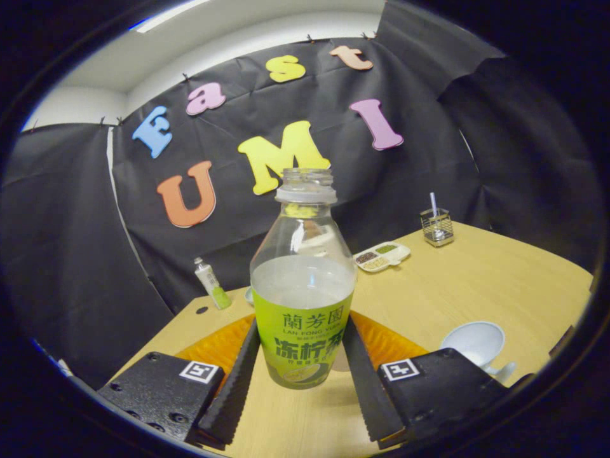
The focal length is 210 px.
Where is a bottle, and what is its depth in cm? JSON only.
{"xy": [304, 268], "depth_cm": 9.7}
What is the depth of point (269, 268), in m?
0.101
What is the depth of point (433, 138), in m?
0.709
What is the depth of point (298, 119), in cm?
73.6
